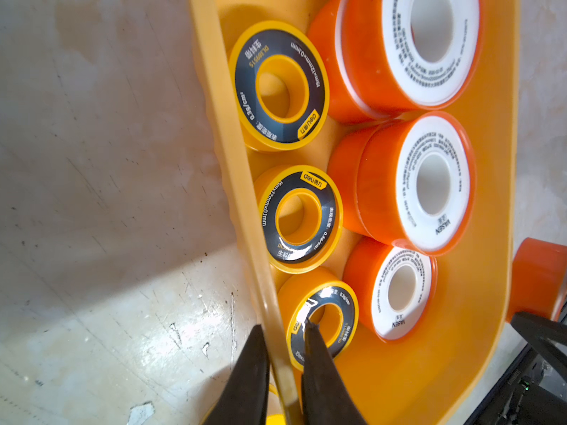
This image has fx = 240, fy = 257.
<question>Report the depth value at the surface at (x=122, y=81). Use a full sentence.</question>
<answer>The distance from the camera to the surface at (x=122, y=81) is 9.6 cm.</answer>
<question>Estimate the distance between the camera and the surface at (x=133, y=109). Use a full sentence.</question>
<answer>The distance from the camera to the surface at (x=133, y=109) is 9.9 cm.</answer>
<question>Which has the larger depth value, the surface at (x=483, y=406) or the orange sealing tape roll located at (x=539, y=279)? Use a full sentence. If something is missing from the image, reply 'not visible'.</question>
<answer>Between the surface at (x=483, y=406) and the orange sealing tape roll located at (x=539, y=279), the object deeper in the scene is the surface at (x=483, y=406).</answer>
